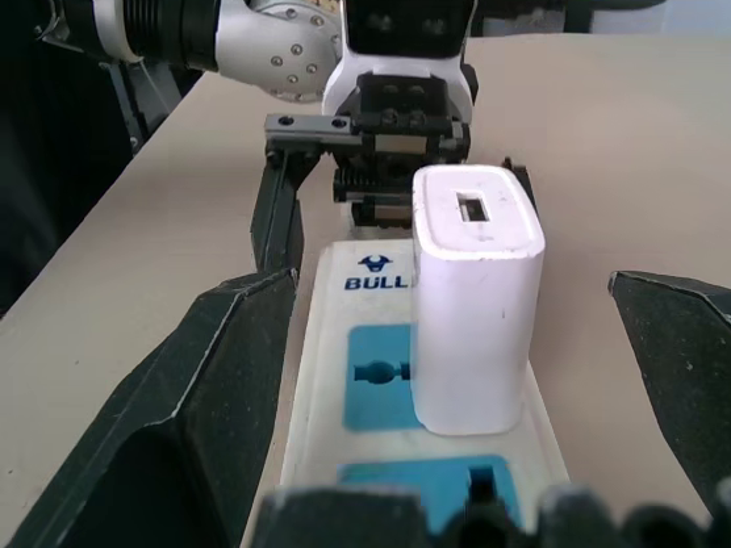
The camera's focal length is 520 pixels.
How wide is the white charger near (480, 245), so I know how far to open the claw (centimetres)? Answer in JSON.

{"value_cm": 2.5}

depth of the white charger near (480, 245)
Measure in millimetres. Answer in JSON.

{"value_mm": 104}

